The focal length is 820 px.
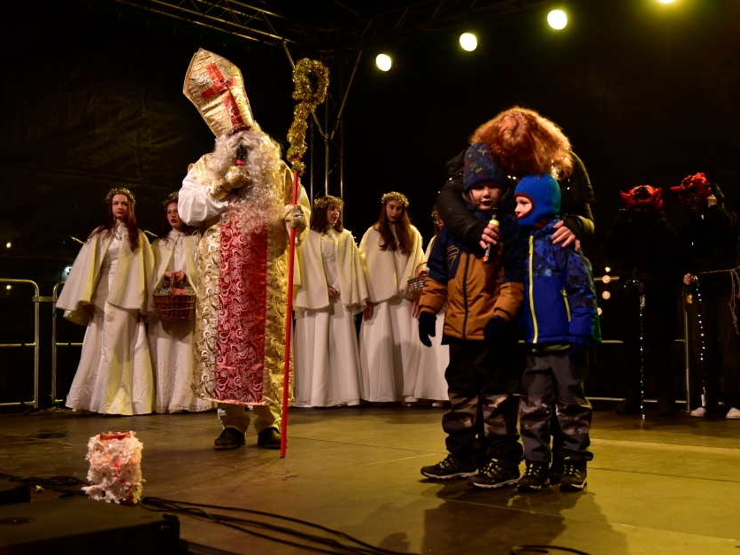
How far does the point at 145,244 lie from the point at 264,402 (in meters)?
3.27

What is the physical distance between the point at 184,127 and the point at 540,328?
271 inches

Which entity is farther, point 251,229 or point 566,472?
point 251,229

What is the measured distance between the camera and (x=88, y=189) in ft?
27.7

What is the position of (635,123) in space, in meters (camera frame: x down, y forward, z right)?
(-1.58, 8.35, 2.72)

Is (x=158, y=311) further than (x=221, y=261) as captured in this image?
Yes

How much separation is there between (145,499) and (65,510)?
708 mm

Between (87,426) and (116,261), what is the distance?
1.71 m

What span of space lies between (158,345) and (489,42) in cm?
499

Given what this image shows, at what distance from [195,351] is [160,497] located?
5.35 feet

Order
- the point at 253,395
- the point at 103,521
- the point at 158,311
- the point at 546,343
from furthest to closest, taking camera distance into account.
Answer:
the point at 158,311 > the point at 253,395 > the point at 546,343 > the point at 103,521

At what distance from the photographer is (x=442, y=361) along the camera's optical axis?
7615 mm

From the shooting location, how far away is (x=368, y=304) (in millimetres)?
8087

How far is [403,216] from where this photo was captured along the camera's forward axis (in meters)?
8.02

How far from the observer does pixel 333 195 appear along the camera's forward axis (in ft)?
32.3

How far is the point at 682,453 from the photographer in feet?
14.4

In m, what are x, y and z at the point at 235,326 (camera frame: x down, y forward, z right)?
(0.28, 4.71, -0.77)

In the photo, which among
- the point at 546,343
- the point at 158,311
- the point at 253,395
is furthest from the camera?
the point at 158,311

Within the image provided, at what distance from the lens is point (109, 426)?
6.05 meters

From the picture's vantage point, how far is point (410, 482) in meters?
3.55

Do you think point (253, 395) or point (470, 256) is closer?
point (470, 256)

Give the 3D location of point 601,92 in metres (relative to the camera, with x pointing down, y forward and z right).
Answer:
(-1.94, 8.52, 2.42)

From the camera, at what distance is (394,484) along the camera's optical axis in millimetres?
3507
